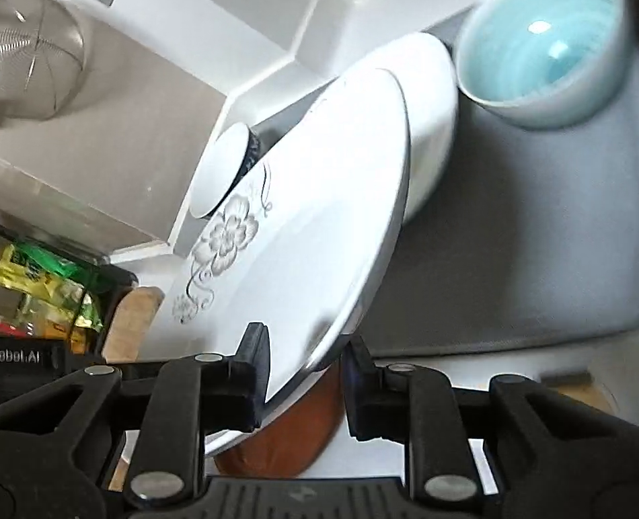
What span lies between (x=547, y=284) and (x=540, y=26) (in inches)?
6.87

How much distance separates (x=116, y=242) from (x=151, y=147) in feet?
0.569

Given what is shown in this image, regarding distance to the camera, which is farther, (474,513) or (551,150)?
(551,150)

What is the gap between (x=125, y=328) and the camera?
2.417 feet

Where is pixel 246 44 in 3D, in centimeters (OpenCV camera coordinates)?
(-8.4, -24.8, 54.3)

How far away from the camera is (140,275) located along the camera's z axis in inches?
32.26

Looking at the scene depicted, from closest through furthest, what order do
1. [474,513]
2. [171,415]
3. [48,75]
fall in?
1. [474,513]
2. [171,415]
3. [48,75]

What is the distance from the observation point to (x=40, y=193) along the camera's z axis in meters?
0.561

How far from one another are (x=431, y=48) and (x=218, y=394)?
0.329 metres

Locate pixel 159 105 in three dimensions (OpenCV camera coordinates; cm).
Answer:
(-20.3, -19.3, 59.5)

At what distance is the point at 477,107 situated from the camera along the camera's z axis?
336 mm

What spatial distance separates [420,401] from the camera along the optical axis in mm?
83

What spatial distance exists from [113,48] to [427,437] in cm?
62.5

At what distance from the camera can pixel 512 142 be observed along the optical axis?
300 mm

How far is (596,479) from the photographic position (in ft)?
0.184

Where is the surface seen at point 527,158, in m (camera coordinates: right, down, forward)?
(0.128, -0.060, 0.286)

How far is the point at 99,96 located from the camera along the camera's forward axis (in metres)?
0.546

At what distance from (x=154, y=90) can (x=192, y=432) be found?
0.602 metres

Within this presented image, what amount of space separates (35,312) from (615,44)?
2.935 feet

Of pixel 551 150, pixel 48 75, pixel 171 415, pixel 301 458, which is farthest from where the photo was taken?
pixel 48 75

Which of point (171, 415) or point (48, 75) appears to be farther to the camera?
point (48, 75)

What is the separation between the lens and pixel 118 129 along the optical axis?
563 millimetres
